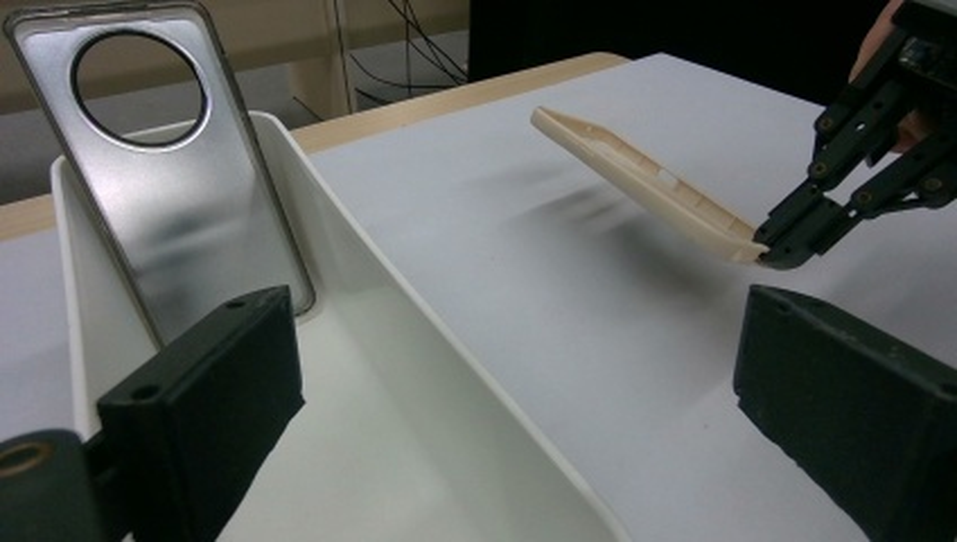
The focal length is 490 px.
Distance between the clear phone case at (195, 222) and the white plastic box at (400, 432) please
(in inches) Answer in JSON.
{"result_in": 6}
